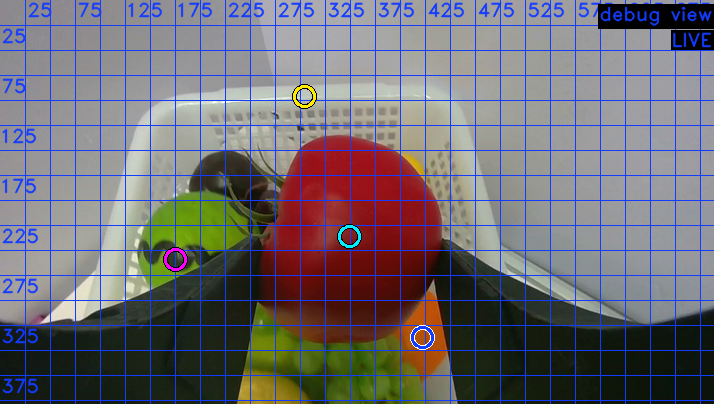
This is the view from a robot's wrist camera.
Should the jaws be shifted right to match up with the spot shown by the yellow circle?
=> No
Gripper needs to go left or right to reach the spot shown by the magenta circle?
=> Looks like left.
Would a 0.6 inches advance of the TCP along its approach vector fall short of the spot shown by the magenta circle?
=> Yes
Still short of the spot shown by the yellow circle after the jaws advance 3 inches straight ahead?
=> Yes
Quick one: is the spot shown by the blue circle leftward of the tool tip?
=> No
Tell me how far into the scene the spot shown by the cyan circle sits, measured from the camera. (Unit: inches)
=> It's roughly 4.4 inches from the lens.
